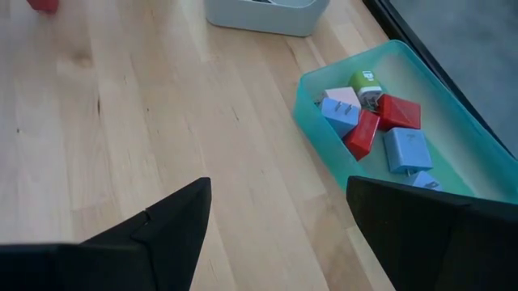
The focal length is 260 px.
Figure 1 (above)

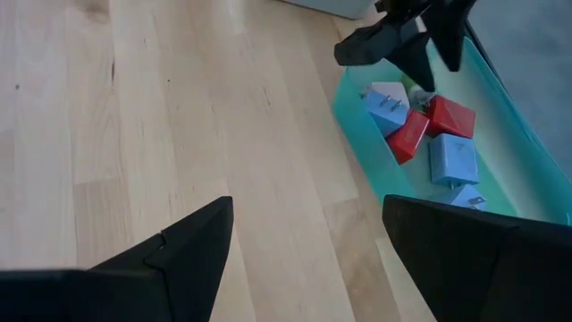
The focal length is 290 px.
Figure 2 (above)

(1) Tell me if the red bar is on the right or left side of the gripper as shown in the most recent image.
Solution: right
